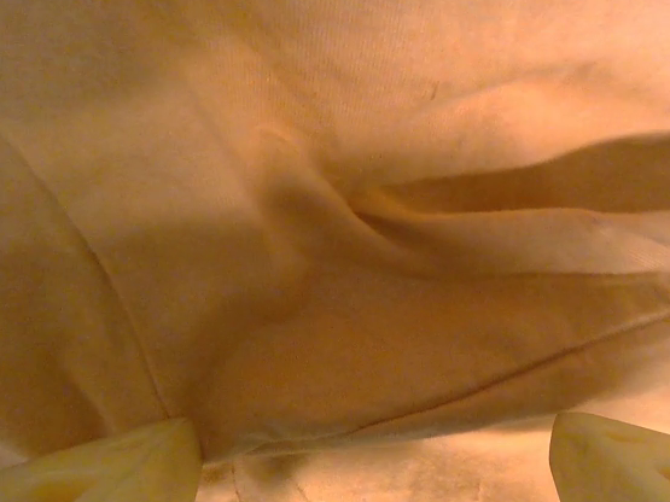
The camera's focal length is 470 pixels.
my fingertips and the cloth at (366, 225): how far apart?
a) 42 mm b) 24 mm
a)
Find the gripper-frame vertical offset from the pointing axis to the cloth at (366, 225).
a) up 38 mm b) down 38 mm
a)
